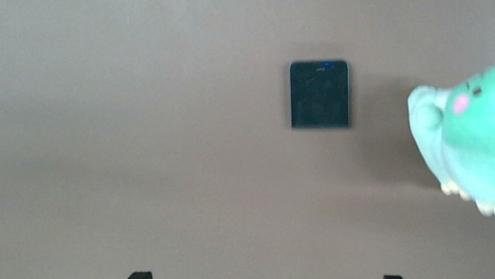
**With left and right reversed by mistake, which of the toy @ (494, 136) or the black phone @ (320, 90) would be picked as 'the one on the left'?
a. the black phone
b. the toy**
b

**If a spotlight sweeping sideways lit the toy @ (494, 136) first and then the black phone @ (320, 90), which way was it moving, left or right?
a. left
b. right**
a

